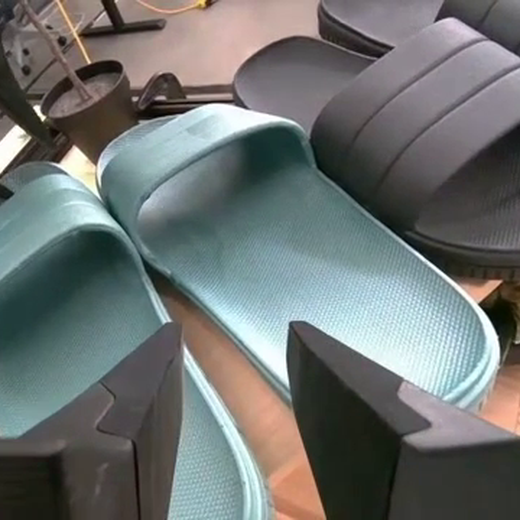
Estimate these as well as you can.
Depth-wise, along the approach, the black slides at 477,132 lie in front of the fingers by 10.4 cm.
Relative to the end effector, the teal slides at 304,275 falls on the right.
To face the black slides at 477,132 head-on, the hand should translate 10.6 cm to the right and 3.7 cm up.
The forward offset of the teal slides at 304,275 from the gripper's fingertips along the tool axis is 9.8 cm.
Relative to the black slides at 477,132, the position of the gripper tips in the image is lower.
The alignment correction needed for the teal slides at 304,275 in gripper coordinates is 3.7 cm to the right and 2.4 cm down.
